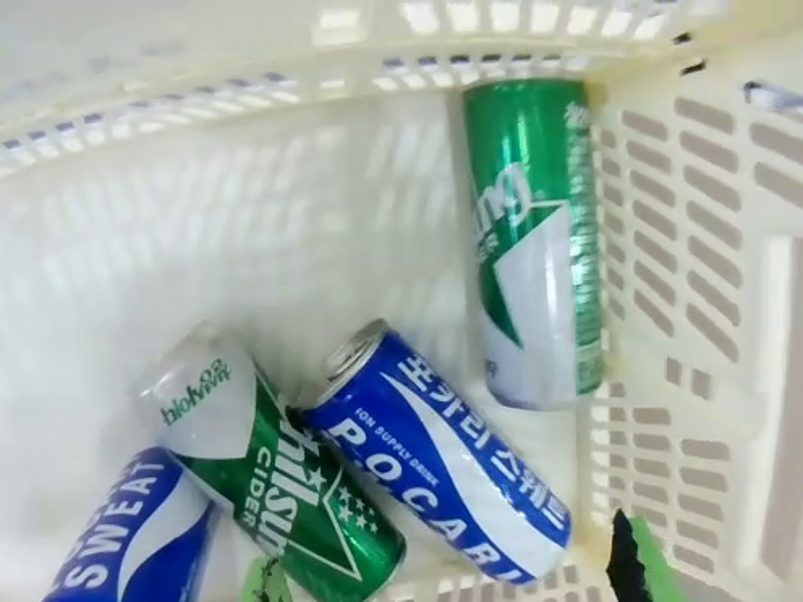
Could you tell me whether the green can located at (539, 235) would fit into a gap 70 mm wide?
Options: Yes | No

Yes

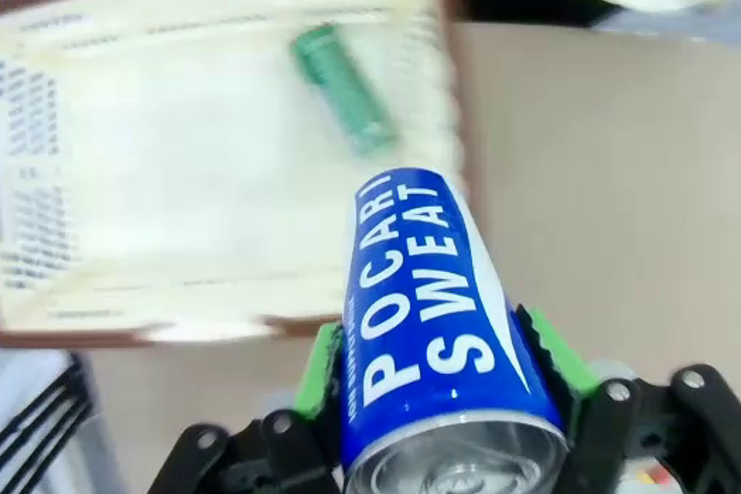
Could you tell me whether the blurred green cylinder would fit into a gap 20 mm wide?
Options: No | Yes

No

